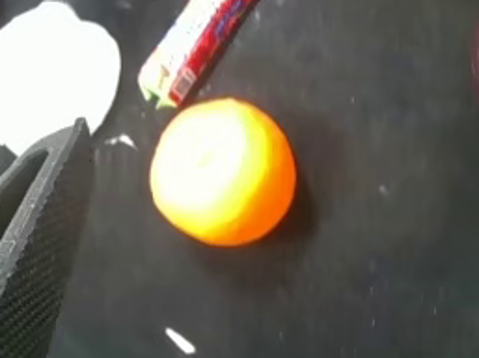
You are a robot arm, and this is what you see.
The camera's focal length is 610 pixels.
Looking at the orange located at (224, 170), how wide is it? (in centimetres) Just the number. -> 7.4
